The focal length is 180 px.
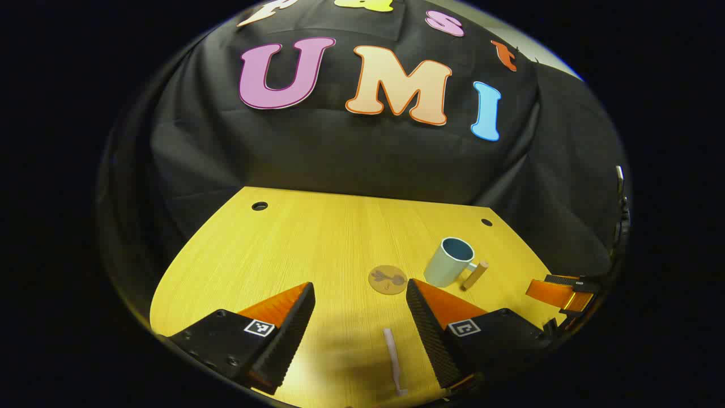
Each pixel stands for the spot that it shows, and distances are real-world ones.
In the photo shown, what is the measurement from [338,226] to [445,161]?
17.89 inches

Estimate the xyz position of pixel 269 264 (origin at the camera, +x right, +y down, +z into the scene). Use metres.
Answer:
(-0.189, 0.129, 0.314)

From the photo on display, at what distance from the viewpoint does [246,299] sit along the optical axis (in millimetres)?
227

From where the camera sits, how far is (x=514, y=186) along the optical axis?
2.000 ft

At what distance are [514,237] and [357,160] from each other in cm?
64.2

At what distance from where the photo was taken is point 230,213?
42.6cm

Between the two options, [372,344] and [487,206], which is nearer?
[372,344]

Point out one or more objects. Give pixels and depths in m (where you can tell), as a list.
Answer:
- round coaster [387,279]: 0.326 m
- toothbrush [393,358]
- cup [451,262]: 0.272 m
- worktop [294,243]: 0.381 m

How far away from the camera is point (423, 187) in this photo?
65.1 cm

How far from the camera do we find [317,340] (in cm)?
19.4

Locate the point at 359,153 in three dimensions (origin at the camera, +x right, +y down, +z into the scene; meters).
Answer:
(-0.015, -0.204, 0.571)

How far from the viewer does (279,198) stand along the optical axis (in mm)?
551

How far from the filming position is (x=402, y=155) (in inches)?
22.85

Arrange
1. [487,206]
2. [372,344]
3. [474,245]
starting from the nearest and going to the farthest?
1. [372,344]
2. [474,245]
3. [487,206]

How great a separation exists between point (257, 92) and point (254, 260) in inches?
21.96

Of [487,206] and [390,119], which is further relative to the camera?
[487,206]

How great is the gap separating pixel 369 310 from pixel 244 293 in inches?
8.85

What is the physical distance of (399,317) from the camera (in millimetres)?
251
